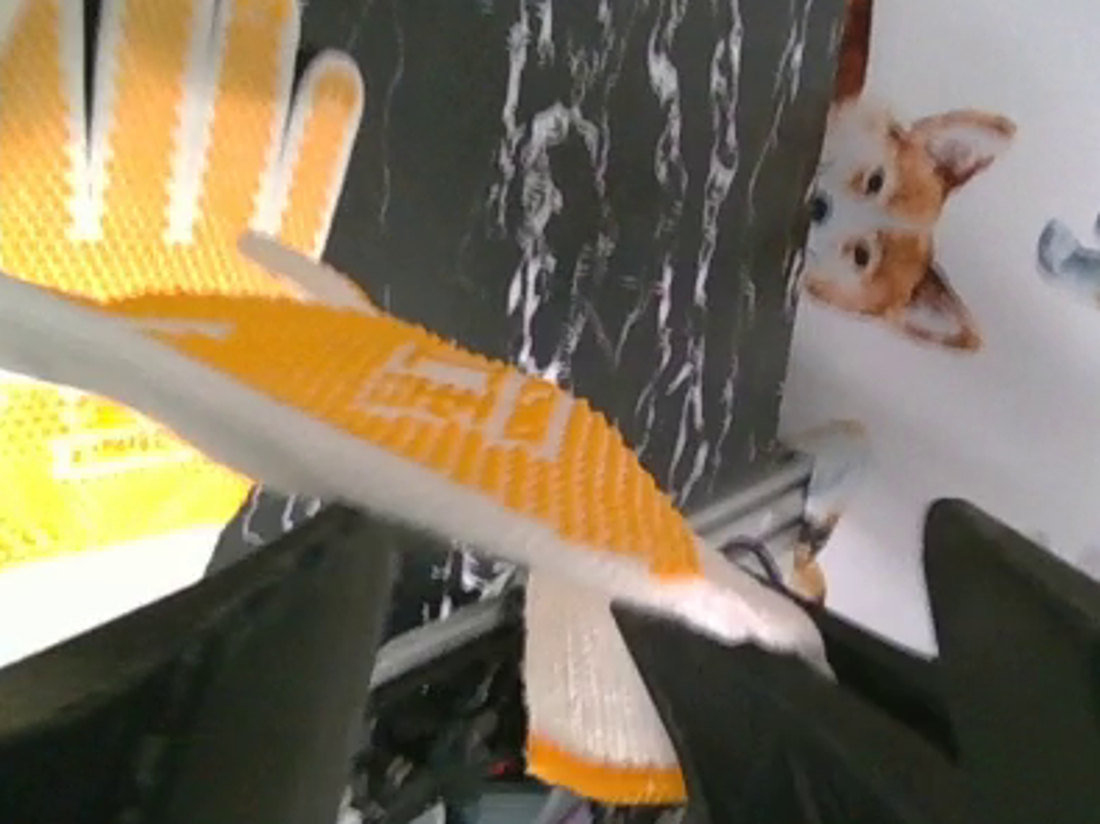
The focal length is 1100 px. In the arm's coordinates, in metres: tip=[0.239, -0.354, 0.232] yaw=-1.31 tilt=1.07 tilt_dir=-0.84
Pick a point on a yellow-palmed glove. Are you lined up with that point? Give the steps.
Yellow-palmed glove: at (34, 505)
Spot straight below the gripper: (533, 477)
Gap right in the image: about 0.013 m, after correcting for the viewing angle (in raw pixels, the point is left of the landing spot)
Gap up in the image: about -0.075 m
Image right, in the arm's axes = (cos(yaw), sin(yaw)) = (cos(-1.31), sin(-1.31)) = (0.258, -0.966)
Image up, in the arm's axes = (-sin(yaw), cos(yaw)) = (0.966, 0.258)
Move = gap right * image right + gap up * image up = 0.013 * (0.258, -0.966) + (-0.075) * (0.966, 0.258) = (-0.069, -0.032) m
Goal = tip + move = (0.239, -0.354) + (-0.069, -0.032) = (0.170, -0.386) m
Length of the move = sqrt((-0.069)^2 + (-0.032)^2) = 0.076 m
Lined up (within 0.02 m)? 0.076 >= 0.02, so no
